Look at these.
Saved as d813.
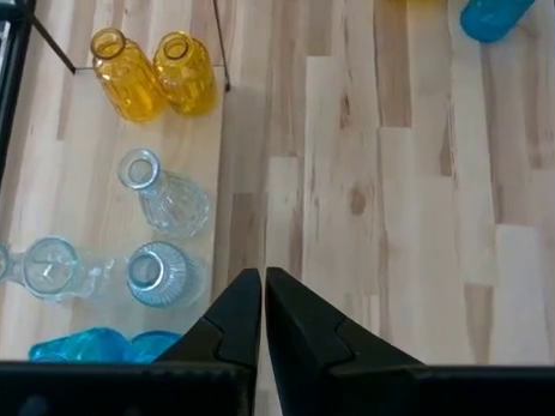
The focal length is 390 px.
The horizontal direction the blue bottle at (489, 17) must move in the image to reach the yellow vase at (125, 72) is left.
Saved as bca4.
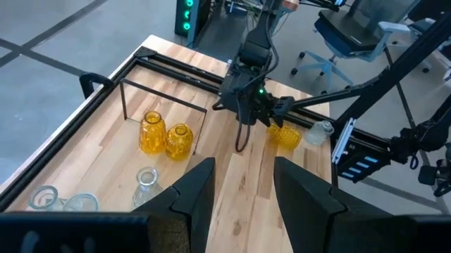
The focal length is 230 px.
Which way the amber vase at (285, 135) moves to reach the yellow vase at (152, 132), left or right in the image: left.
